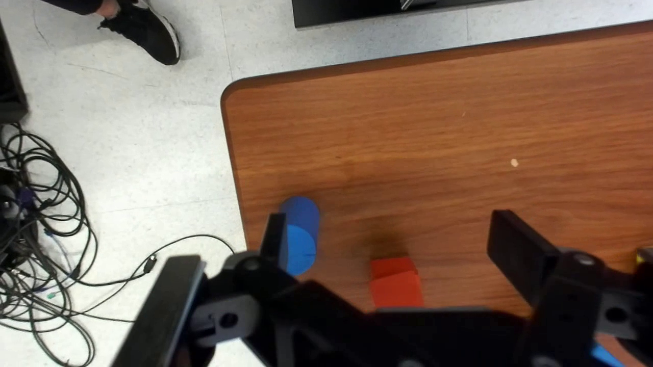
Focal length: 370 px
- the pale floor located at (x=168, y=142) z distance from camera: 102 centimetres
- measured distance the spot at (x=359, y=201) to the spot at (x=227, y=284): 16 centimetres
- black shoe position in the image: (x=145, y=32)
